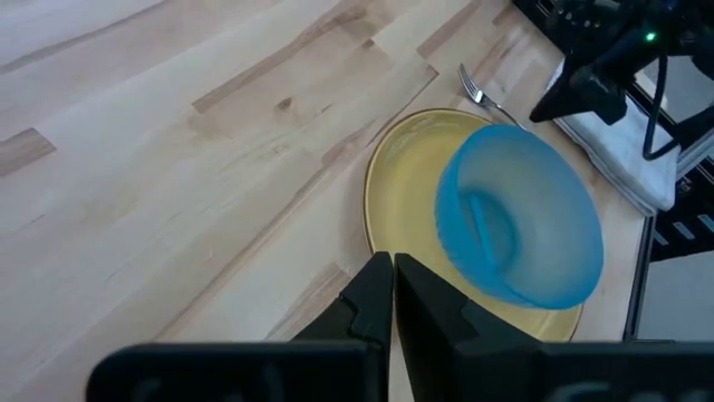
Operator: Where along the depth axis is pixel (368, 154), counting from the camera?
Robot: That's 38.2 cm.
Operator: Range to pixel (500, 266)?
Robot: Pixel (500, 266) sits about 38.9 cm away.
Operator: Tell me which of pixel (559, 178) and pixel (38, 308) is more distant from the lens.
Robot: Pixel (559, 178) is further.
Operator: Based on this photo, what's the distance between pixel (37, 264) and pixel (453, 275)?
Robot: About 33.5 cm, straight-line.
Operator: Tell me if pixel (318, 237) is nearer to the camera than 50 cm. (Y/N)
Robot: Y
